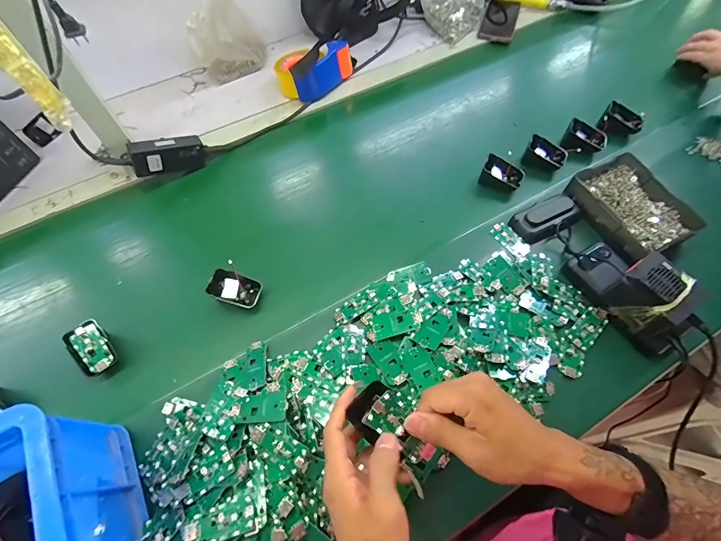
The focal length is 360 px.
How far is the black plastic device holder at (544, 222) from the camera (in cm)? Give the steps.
Endpoints: (516, 233), (575, 203)
Actual size: about 10.2 cm
Apparent size = sqrt((575 - 516)^2 + (233 - 203)^2) = 66 px
Distance from the camera = focal length * actual size / apparent size = 360 * 10.2 / 66 = 55.6 cm
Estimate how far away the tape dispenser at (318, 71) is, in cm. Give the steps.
Endpoints: (280, 87), (352, 58)
Actual size: about 16.1 cm
Apparent size = sqrt((352 - 280)^2 + (87 - 58)^2) = 78 px
Distance from the camera = focal length * actual size / apparent size = 360 * 16.1 / 78 = 74.3 cm
